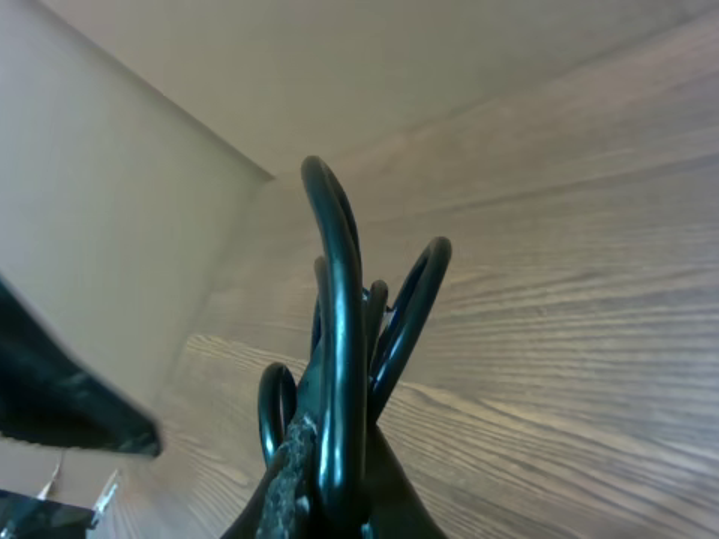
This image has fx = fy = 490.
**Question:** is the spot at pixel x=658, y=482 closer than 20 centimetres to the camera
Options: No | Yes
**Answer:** No

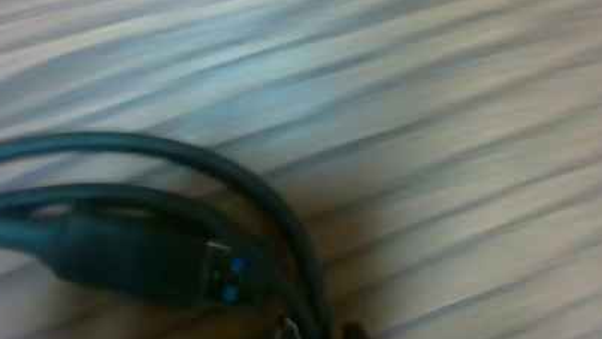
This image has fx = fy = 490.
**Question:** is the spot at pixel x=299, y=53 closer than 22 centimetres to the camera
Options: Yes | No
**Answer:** Yes

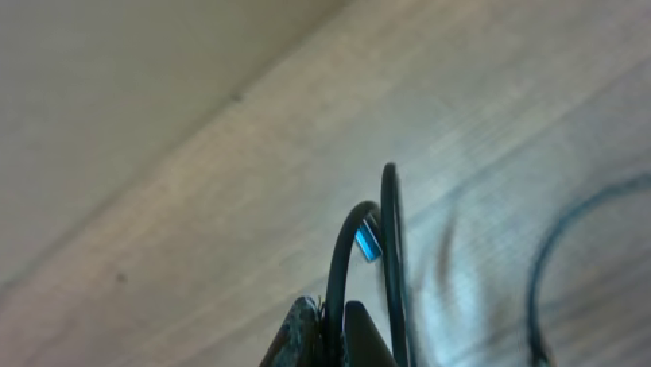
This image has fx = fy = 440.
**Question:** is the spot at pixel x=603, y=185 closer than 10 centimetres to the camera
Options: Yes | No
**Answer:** No

